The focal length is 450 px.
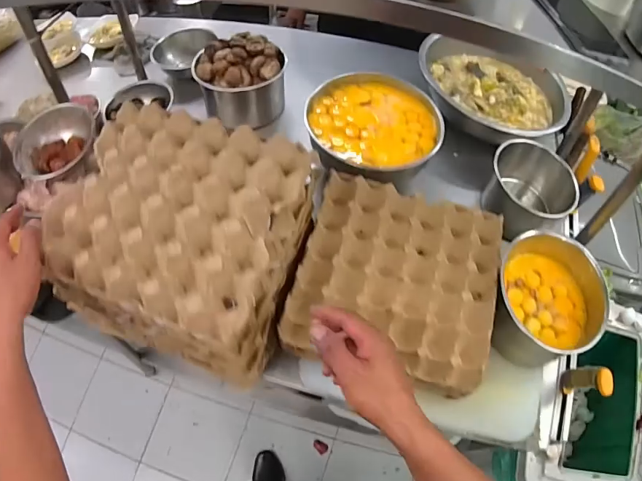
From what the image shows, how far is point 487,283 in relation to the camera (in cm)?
64.5

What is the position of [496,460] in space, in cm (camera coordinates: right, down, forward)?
(40.4, 47.6, 85.9)

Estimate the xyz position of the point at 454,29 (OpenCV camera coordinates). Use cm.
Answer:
(28.7, -43.8, 83.4)

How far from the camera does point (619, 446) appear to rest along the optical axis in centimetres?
82.2

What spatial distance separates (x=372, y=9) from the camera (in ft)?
2.364

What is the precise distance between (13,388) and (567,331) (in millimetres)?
747

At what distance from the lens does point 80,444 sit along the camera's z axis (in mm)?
1317

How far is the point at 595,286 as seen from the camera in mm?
669

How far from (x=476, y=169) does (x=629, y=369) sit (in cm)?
65.8

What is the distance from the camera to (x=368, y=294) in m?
0.618

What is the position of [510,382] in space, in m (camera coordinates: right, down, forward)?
(0.313, 0.223, 0.657)

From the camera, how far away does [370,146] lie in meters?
0.771

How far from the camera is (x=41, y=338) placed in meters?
1.489

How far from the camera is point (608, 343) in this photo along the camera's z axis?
99.7 centimetres
